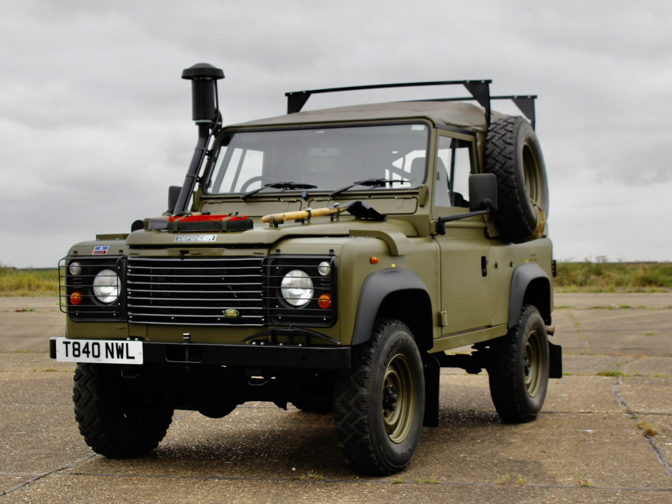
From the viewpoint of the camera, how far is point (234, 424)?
26.0ft

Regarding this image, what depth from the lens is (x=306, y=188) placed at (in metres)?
6.90

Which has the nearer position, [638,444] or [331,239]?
[331,239]

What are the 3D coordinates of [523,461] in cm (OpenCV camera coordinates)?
(130, 146, 628)

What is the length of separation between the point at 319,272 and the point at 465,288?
6.82ft

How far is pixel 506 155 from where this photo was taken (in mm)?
7595

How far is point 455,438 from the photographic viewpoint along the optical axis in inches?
286

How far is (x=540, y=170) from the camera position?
8.64 m

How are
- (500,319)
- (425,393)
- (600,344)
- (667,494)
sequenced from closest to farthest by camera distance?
(667,494) < (425,393) < (500,319) < (600,344)

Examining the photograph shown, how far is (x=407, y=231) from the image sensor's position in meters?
6.49

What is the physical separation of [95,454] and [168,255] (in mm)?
1883

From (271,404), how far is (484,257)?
2.98 m

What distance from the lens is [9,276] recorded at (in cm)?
3415

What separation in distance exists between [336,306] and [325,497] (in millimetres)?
1094

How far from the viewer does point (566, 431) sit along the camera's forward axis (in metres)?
7.55

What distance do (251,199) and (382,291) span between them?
195 cm

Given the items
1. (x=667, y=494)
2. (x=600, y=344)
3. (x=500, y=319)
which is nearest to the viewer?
(x=667, y=494)

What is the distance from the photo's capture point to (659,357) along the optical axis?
12.8 metres

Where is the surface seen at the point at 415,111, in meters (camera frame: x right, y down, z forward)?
(0.65, -1.14, 7.29)

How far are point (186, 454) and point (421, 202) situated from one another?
8.27ft

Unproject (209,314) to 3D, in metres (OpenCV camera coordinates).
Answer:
(-0.77, 0.38, 5.52)

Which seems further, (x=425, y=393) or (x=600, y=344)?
(x=600, y=344)
